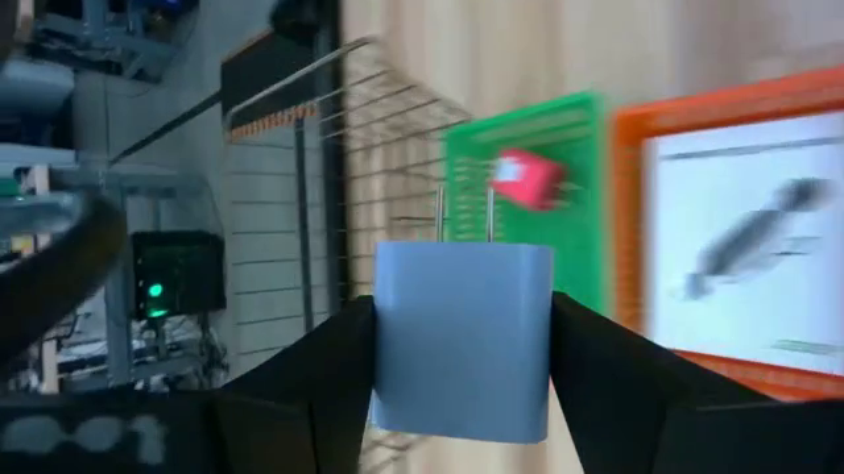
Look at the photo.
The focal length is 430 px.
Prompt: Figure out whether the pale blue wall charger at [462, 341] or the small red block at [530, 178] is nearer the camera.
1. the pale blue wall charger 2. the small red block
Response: 1

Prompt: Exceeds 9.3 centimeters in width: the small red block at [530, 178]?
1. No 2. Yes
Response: 1

